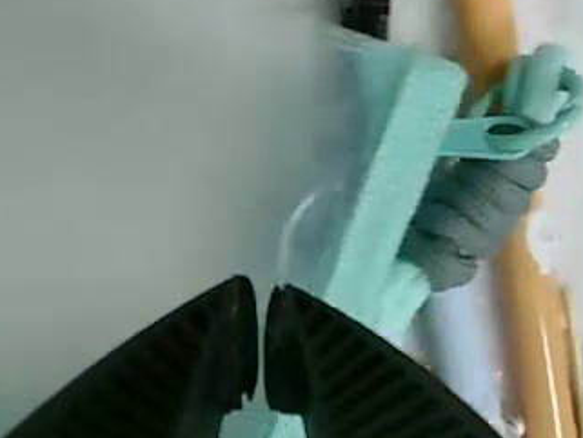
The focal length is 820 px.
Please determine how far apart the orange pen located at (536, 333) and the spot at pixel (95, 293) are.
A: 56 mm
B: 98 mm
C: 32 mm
B
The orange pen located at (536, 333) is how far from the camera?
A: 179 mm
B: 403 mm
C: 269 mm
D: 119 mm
A
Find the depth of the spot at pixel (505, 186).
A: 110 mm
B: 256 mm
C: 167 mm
C
